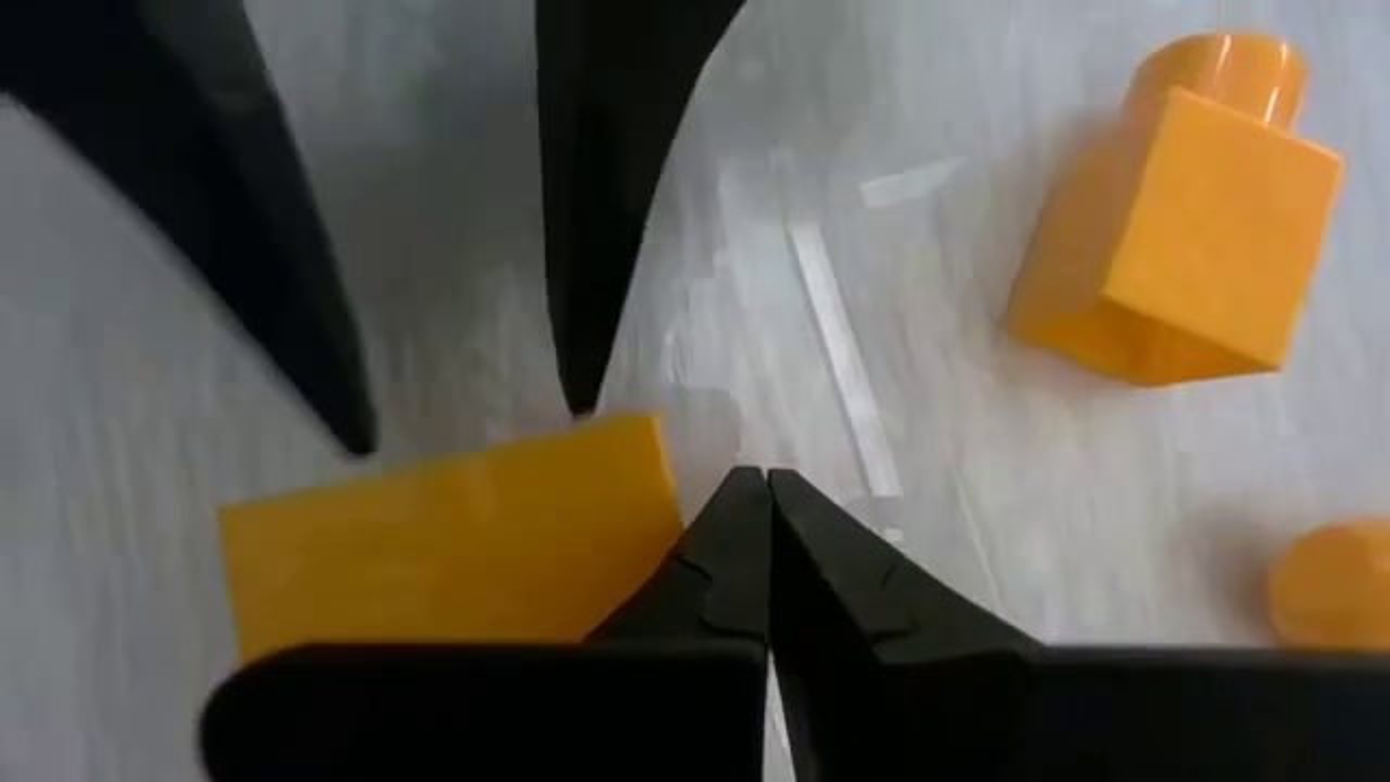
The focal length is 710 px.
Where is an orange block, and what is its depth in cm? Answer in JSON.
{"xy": [1160, 285], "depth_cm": 10.8}
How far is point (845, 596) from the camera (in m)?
0.07
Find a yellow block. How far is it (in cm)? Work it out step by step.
Location: (494, 544)
Opposite edges: (235, 612), (677, 510)
Size in pixels = √((677 − 235)² + (612 − 510)²) = 454 px
True size ≈ 6.4 cm
Depth = focal length × true size / size in pixels = 710 × 6.4 / 454 = 10.0 cm
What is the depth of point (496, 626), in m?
0.10
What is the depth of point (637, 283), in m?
0.14
